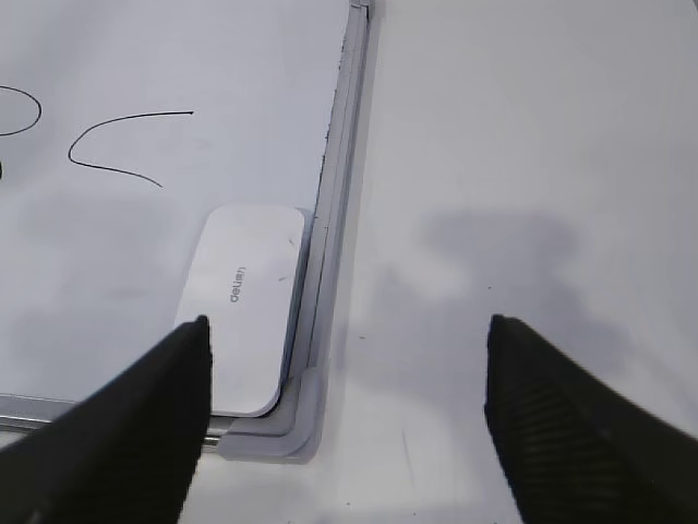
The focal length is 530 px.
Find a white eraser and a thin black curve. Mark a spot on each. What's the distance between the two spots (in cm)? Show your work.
White eraser: pixel (243, 273), depth ≈ 30.5 cm
Thin black curve: pixel (168, 114), depth ≈ 43.3 cm
Gap in the image plane ≈ 14.8 cm
Depth gap = 43.3 - 30.5 = 12.8 cm
Total distance = √(gap in the image plane² + depth gap²) = √(14.8² + 12.8²) = 19.6 cm
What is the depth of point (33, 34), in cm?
49.7
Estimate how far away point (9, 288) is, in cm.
34.0
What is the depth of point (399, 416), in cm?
30.2
